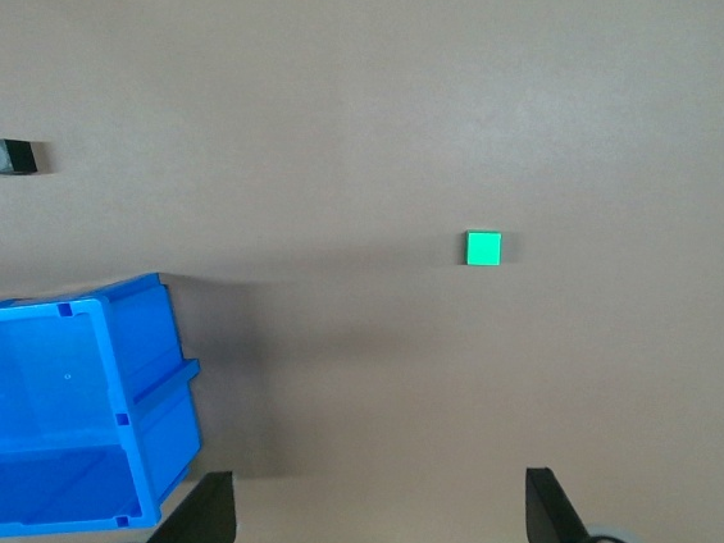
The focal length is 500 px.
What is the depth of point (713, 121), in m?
0.53
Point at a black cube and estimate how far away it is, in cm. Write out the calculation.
Pixel: (18, 158)
Opposite edges: (19, 140), (19, 174)
Apparent span = 174 − 140 = 34 px
Physical span ≈ 4.0 cm
Distance = focal length × physical span / apparent span = 500 × 4.0 / 34 = 58.8 cm
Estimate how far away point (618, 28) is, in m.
0.51
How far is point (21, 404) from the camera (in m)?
0.65
